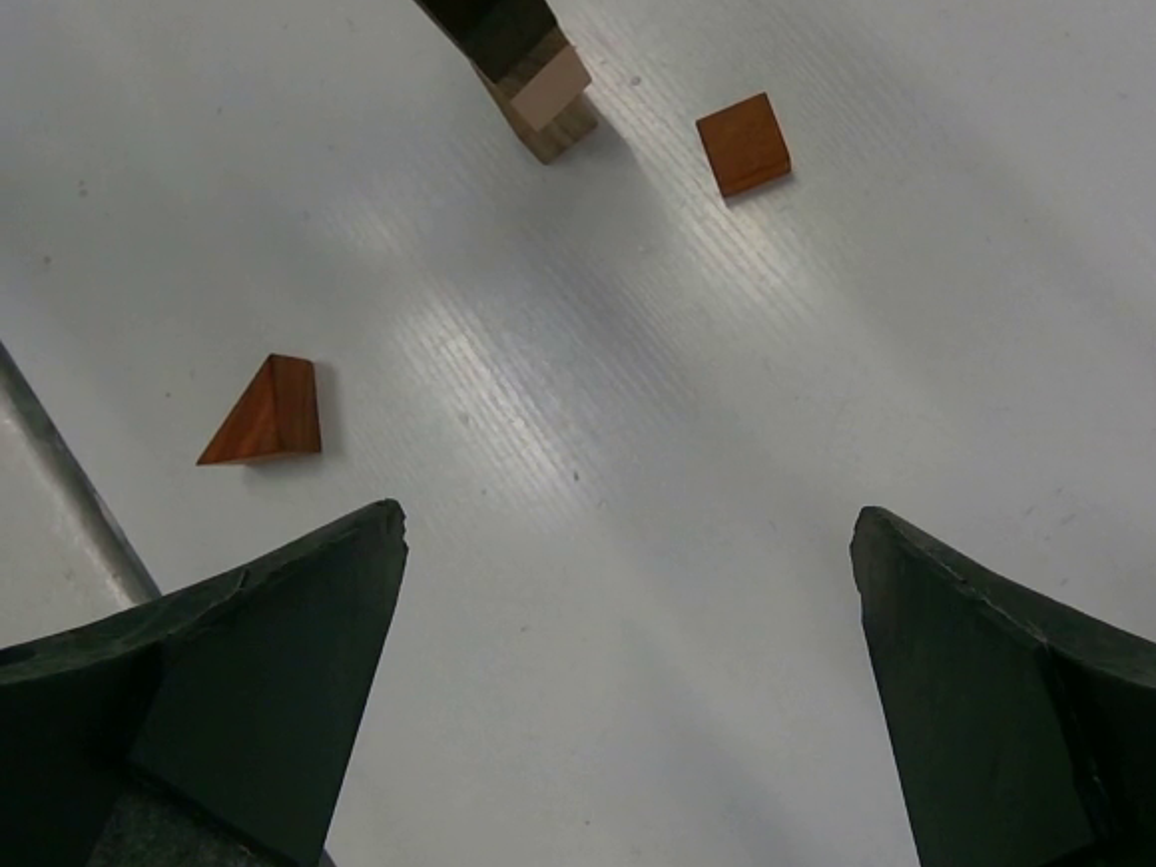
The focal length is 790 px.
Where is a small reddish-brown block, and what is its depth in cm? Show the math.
Location: (742, 134)
Endpoints: (730, 107), (759, 184)
Apparent span = √((759 - 730)² + (184 - 107)²) = 82 px
True span ≈ 3.2 cm
Depth = focal length × true span / apparent span = 790 × 3.2 / 82 = 30.8 cm
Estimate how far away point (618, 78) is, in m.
0.33
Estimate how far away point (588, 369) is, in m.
0.33
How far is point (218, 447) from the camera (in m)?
0.33
